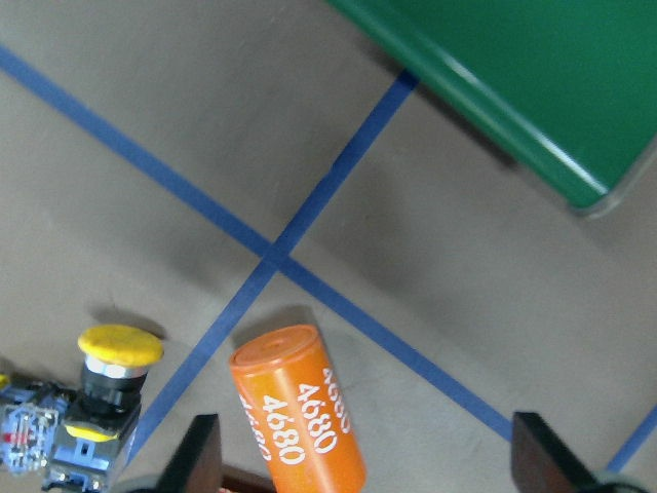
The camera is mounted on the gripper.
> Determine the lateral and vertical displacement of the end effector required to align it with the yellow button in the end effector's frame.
left: 11 cm and up: 0 cm
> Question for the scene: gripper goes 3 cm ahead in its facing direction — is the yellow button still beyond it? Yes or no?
yes
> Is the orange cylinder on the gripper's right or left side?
left
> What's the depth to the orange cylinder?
21 cm
